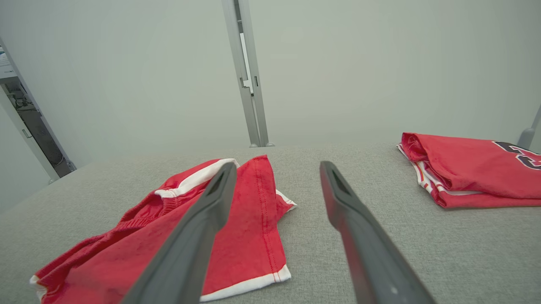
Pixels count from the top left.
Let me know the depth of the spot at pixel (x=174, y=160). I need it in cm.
49.7 centimetres

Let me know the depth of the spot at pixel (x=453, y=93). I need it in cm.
67.0 centimetres

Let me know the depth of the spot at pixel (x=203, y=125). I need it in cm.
85.2 centimetres

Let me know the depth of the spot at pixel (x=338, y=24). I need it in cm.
63.1 centimetres

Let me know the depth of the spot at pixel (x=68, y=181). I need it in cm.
50.2 centimetres

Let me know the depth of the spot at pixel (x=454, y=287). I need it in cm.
18.5 centimetres

